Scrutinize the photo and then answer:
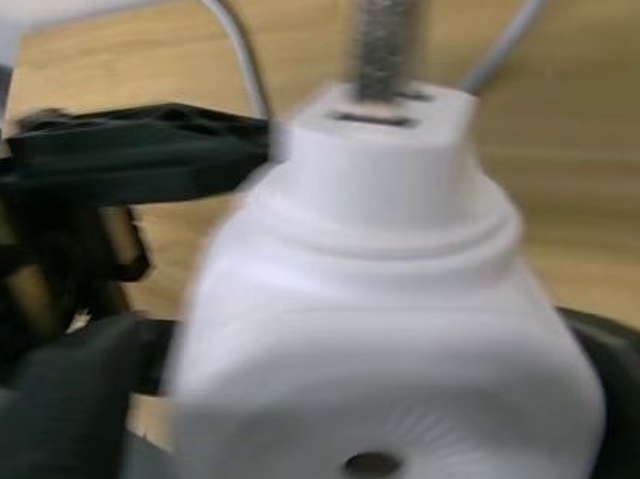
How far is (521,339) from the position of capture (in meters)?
0.07

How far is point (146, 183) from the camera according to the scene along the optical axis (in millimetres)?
134

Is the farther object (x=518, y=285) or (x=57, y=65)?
(x=57, y=65)

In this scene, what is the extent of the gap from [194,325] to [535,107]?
25.3cm

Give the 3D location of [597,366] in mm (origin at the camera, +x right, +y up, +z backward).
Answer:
(37, -17, -81)

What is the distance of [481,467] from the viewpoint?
0.08 metres

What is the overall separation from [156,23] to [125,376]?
1.353ft

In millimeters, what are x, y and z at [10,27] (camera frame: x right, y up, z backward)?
(-308, 210, -583)

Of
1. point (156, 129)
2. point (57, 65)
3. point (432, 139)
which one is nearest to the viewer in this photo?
point (432, 139)

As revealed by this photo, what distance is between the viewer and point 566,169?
278 mm

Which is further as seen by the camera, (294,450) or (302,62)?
(302,62)

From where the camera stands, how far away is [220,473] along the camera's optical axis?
7.8 cm

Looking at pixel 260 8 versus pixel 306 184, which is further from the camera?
pixel 260 8

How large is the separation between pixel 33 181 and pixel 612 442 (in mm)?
125

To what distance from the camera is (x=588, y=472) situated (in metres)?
0.08

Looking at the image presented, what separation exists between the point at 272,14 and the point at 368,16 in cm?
32.9

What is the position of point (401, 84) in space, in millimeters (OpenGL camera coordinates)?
(9, 17, -67)

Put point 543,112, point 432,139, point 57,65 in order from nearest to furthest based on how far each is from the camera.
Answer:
1. point 432,139
2. point 543,112
3. point 57,65

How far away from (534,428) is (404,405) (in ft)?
0.05

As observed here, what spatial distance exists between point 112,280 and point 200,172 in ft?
0.18

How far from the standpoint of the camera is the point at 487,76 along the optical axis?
298mm

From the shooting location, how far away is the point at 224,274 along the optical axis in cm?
7.8

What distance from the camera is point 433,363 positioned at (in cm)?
6.9
